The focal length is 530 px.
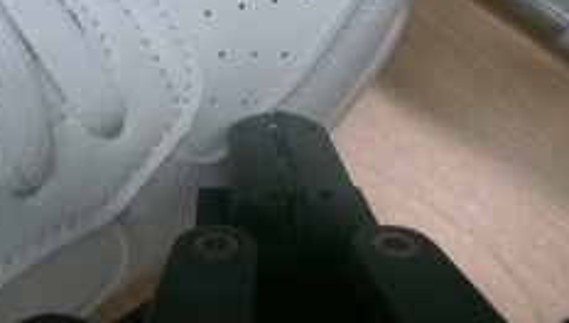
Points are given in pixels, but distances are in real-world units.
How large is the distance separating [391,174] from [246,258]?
3.89 inches

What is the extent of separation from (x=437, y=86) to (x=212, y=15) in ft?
0.304

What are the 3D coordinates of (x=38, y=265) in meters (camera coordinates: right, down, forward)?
(-0.039, 0.017, 0.082)

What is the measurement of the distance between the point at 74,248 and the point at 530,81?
5.65 inches

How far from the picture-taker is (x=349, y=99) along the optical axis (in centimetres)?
13.4

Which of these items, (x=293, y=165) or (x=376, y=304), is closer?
(x=376, y=304)

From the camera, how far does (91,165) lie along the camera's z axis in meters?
0.084

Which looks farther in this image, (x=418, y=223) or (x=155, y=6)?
(x=418, y=223)

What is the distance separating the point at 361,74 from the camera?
0.426 ft

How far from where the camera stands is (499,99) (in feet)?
0.553

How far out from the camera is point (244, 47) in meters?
0.099

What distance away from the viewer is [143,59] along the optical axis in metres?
0.088

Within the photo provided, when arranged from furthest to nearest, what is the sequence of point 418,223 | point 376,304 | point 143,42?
point 418,223 > point 143,42 > point 376,304

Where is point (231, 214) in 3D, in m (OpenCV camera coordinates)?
(-0.008, 0.008, 0.082)

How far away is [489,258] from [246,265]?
0.378ft

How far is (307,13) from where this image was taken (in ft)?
0.346

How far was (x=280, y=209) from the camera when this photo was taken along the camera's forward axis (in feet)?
0.268

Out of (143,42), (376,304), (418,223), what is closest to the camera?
(376,304)

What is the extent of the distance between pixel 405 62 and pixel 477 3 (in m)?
0.030

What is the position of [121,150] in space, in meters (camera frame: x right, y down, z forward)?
(-0.027, -0.002, 0.087)

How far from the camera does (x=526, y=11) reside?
0.548ft

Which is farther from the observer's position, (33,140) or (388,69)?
(388,69)

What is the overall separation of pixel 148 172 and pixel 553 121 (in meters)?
0.132
